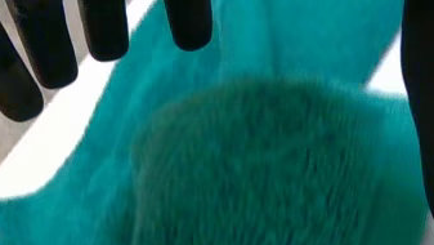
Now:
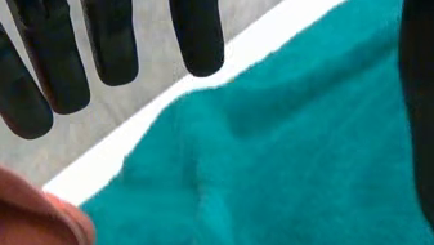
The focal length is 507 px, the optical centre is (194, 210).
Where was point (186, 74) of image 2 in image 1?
hidden
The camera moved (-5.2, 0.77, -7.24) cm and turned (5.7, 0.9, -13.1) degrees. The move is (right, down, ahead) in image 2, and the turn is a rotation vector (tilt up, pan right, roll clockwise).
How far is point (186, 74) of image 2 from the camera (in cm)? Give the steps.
Match in image 1: hidden, so can't triangulate
Depth by eye ≈ 71.7 cm
